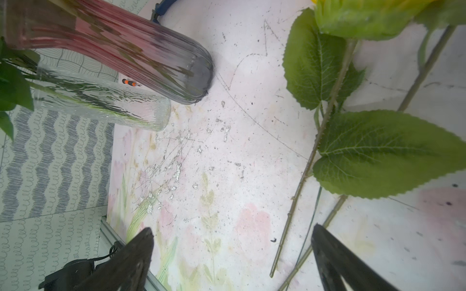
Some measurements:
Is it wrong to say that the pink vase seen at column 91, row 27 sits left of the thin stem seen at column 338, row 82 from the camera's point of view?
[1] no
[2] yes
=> 1
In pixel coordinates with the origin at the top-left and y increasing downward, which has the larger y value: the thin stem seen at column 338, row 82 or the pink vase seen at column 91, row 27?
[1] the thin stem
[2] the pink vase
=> 1
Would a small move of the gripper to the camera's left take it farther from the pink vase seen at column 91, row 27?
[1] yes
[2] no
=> 2
